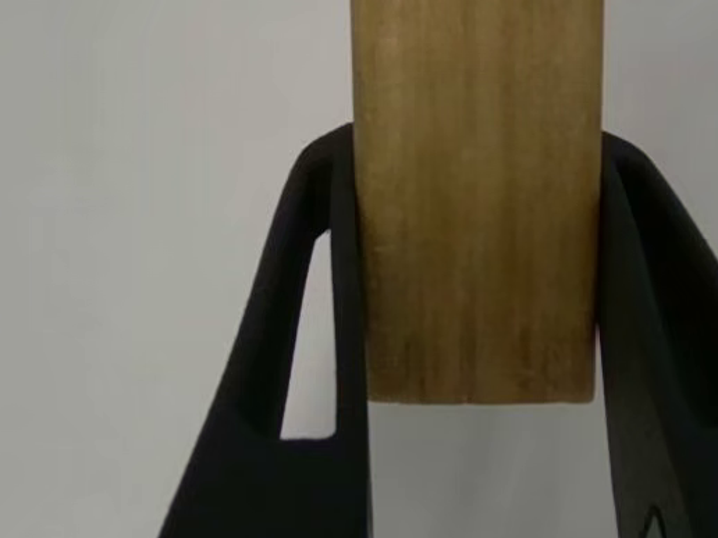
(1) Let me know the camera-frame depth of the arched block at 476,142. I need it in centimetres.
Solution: It's 10.2 centimetres away.
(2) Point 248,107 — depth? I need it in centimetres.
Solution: Roughly 20.4 centimetres from the viewpoint.
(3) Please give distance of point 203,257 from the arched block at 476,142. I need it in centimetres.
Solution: The distance is about 11.9 centimetres.
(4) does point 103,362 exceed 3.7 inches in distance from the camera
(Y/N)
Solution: Y
